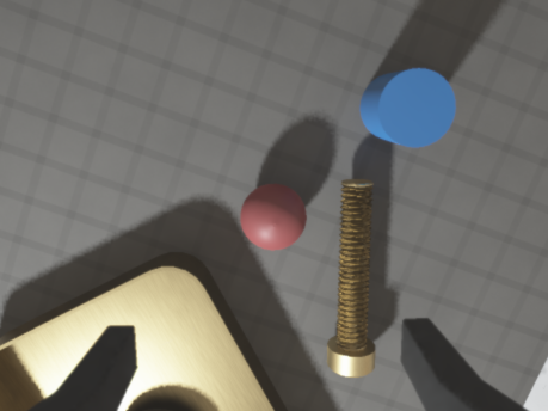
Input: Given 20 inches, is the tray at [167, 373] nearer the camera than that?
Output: Yep.
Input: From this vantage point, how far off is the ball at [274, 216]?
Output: 10.8 inches.
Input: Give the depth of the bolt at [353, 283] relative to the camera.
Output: 11.9 inches.
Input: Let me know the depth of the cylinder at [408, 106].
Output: 10.0 inches.
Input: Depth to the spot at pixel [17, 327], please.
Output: 12.7 inches.
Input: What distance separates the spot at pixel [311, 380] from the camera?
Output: 13.4 inches.
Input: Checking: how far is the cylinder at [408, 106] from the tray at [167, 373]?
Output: 9.1 inches.
